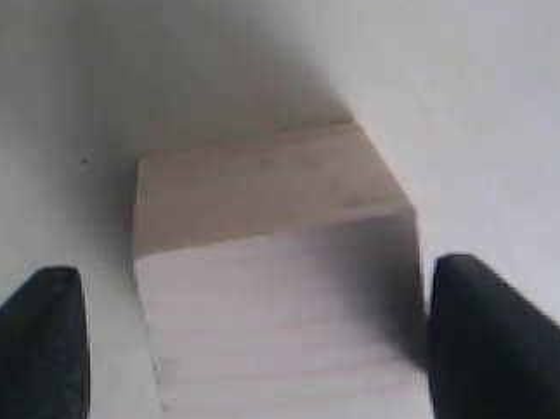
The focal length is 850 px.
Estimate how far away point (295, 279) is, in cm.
11.8
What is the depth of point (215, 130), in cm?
15.2
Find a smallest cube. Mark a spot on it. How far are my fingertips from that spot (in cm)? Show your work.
Where the fingertips would meet: pixel (254, 326), depth ≈ 12.0 cm
Smallest cube: pixel (278, 243), depth ≈ 11.7 cm
Ahead = object depth − fingertip depth = 11.7 − 12.0 = -0.3 cm
Right of the fingertips ≈ 0.3 cm
Down from the fingertips ≈ -1.2 cm
Distance = √(ahead² + right² + down²) = √((-0.3)² + 0.3² + (-1.2)²) = 1.3 cm
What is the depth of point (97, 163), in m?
0.15
